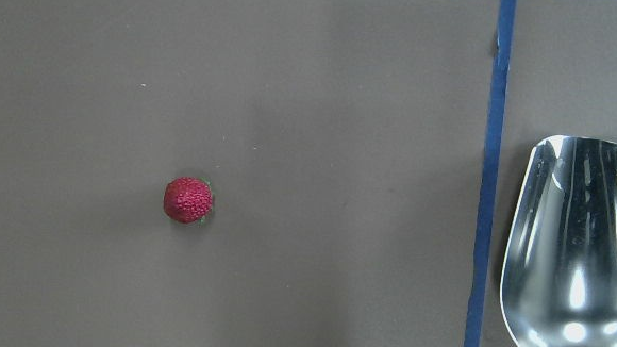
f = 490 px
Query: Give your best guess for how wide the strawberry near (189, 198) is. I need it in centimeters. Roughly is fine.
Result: 3 centimeters wide.
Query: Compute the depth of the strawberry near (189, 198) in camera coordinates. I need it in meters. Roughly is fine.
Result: Approximately 0.32 meters.
